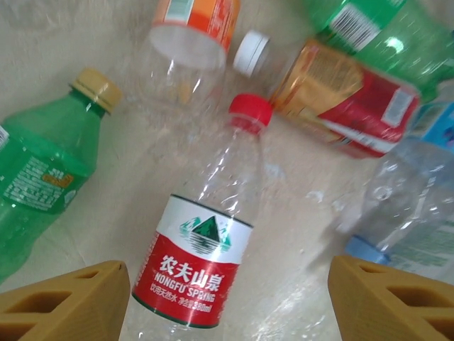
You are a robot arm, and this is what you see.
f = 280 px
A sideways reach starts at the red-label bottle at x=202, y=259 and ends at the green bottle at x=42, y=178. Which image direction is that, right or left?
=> left
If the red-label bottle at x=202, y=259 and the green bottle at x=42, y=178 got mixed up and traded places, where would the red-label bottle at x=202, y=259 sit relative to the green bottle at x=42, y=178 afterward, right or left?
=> left
